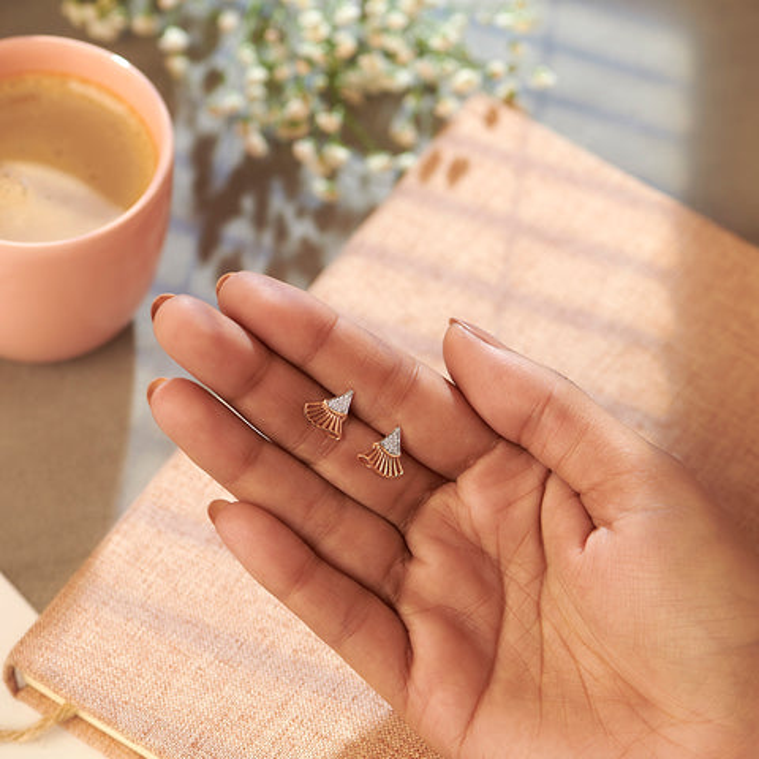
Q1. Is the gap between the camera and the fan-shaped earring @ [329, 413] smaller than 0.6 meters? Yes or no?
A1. Yes

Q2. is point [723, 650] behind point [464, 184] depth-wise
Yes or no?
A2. No

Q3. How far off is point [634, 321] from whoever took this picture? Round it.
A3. Approximately 0.40 meters.

